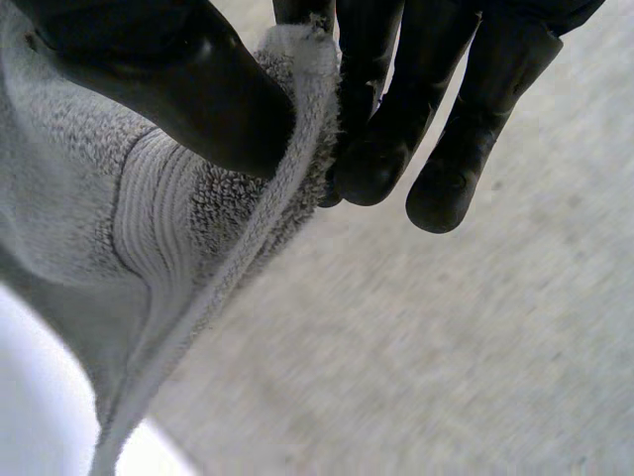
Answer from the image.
measured depth of the point at (384, 372) (centimetres): 54.9
camera depth of the point at (598, 175) (centimetres): 55.1
viewer distance to the point at (348, 250) (centimetres): 57.4
the point at (601, 409) distance from lens (centimetres): 51.8
